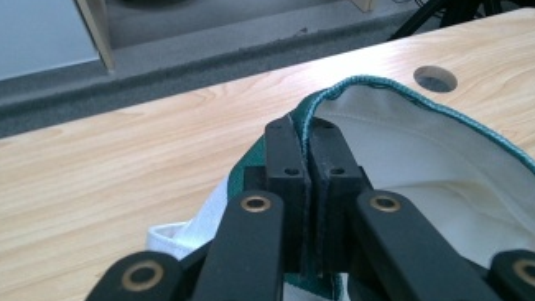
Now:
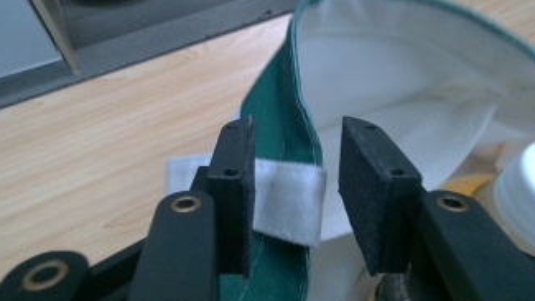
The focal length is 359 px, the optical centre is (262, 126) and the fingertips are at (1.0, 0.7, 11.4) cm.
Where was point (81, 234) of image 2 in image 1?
[74, 280]
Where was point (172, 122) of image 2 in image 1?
[178, 169]
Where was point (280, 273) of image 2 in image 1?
out of view
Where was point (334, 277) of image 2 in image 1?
out of view
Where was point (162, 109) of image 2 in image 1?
[171, 153]
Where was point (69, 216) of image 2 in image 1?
[66, 258]
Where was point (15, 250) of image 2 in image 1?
[11, 288]
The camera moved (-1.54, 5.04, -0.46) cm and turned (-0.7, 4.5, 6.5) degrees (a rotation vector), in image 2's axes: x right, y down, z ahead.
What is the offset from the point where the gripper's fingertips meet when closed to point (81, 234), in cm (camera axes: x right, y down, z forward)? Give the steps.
In image 1: (74, 280)
Lens distortion: small
Without the rotation = (74, 280) rotated by (0.7, -4.5, -6.5) degrees = (57, 304)
Shift in y = 304 - 234 = 70 px
Pixels from centre = 304 - 126 = 178 px
Depth = (focal length * move down - pixels from centre * move ahead) / shift = (359 * 5.04 - 178 * (-0.46)) / 70 = (1809.36 - (-81.88)) / 70 = 1891.24 / 70 = 27.0 cm
Right of the camera = (x - centre x) * depth / focal length = (81 - 262) * 27.0 / 359 = -13.6 cm
Down from the camera = (y - centre y) * depth / focal length = (234 - 126) * 27.0 / 359 = 8.1 cm
From the fingertips = (right, down, depth) - fingertips = (-13.6, 8.1, 27.0) - (1.0, 0.7, 11.4) = (-14.6, 7.4, 15.6) cm
Between the fingers? no
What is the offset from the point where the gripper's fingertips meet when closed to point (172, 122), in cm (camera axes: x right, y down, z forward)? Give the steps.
In image 1: (178, 169)
Lens distortion: small
Without the rotation = (178, 169) rotated by (0.7, -4.5, -6.5) degrees = (153, 176)
Shift in y = 176 - 122 = 54 px
Pixels from centre = 176 - 126 = 50 px
Depth = (focal length * move down - pixels from centre * move ahead) / shift = (359 * 5.04 - 50 * (-0.46)) / 54 = (1809.36 - (-23)) / 54 = 1832.36 / 54 = 33.9 cm
Right of the camera = (x - centre x) * depth / focal length = (172 - 262) * 33.9 / 359 = -8.5 cm
Down from the camera = (y - centre y) * depth / focal length = (122 - 126) * 33.9 / 359 = -0.4 cm
From the fingertips = (right, down, depth) - fingertips = (-8.5, -0.4, 33.9) - (1.0, 0.7, 11.4) = (-9.5, -1.1, 22.5) cm
Between the fingers? no
